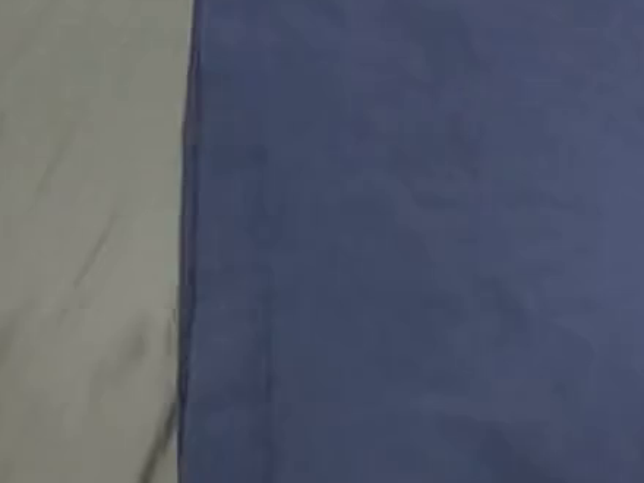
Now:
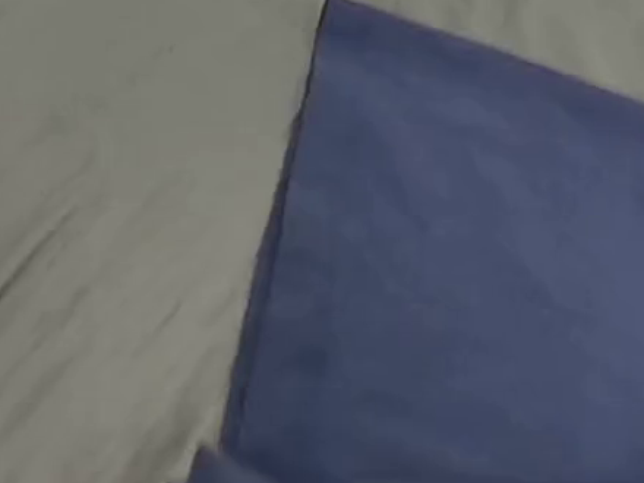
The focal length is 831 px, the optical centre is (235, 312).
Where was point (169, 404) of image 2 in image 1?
[120, 325]
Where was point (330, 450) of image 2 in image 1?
[289, 310]
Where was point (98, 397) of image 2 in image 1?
[51, 334]
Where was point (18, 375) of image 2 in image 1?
out of view
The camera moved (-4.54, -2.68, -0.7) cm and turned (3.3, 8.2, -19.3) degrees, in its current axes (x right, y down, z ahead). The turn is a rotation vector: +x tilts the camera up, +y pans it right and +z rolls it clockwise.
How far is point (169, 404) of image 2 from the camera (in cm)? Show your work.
In image 1: (120, 325)
Lens distortion: small
Without the rotation = (120, 325) rotated by (-3.3, -8.2, 19.3) degrees = (-8, 313)
Disparity in x = -8 - 169 = -177 px
Pixels from centre = -8 - 235 = -243 px
Depth = (focal length × move right - pixels from centre × move ahead) / disparity = (831 × (-4.54) - (-243) × (-0.7)) / (-177) = (-3772.74 - 170.1) / (-177) = -3942.84 / (-177) = 22.3 cm
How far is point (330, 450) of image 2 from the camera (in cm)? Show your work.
In image 1: (289, 310)
Lens distortion: small
Without the rotation = (289, 310) rotated by (-3.3, -8.2, 19.3) degrees = (162, 355)
Disparity in x = 162 - 330 = -168 px
Pixels from centre = 162 - 235 = -73 px
Depth = (focal length × move right - pixels from centre × move ahead) / disparity = (831 × (-4.54) - (-73) × (-0.7)) / (-168) = (-3772.74 - 51.1) / (-168) = -3823.84 / (-168) = 22.8 cm
